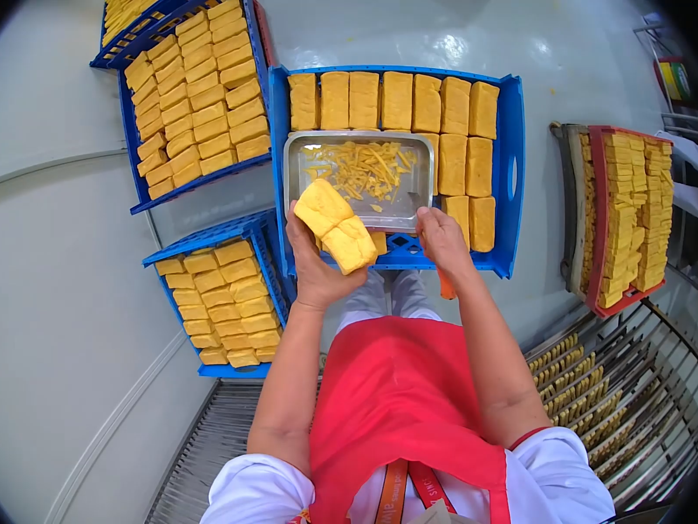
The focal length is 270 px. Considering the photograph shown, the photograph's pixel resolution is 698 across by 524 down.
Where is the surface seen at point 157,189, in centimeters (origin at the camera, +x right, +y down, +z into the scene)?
(-70.5, -27.7, 78.2)

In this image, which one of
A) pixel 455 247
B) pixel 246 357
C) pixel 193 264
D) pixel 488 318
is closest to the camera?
pixel 488 318

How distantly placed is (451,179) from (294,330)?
0.459 m

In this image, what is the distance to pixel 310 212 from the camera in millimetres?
330

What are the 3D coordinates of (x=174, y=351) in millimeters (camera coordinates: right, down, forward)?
(-802, 410, 999)

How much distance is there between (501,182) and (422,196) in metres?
0.234

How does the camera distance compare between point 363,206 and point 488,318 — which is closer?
point 488,318

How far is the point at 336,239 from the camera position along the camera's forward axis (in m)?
0.327

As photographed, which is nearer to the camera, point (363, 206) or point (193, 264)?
point (363, 206)

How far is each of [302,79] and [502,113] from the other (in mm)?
474

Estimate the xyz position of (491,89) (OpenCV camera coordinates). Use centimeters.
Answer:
(32.7, -39.2, 45.1)

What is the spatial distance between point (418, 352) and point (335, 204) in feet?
1.226

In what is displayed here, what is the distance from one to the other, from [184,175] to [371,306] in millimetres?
784

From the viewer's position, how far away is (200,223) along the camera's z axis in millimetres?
1057

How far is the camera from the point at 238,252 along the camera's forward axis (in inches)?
30.34

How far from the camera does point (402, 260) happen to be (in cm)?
66.0

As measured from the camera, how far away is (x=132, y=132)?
2.280 feet

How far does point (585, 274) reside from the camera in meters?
0.825

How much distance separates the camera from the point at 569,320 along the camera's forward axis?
1097mm

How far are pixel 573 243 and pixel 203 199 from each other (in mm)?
1617

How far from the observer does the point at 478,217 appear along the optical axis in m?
0.578

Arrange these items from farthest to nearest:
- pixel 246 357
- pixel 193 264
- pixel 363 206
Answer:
pixel 246 357
pixel 193 264
pixel 363 206
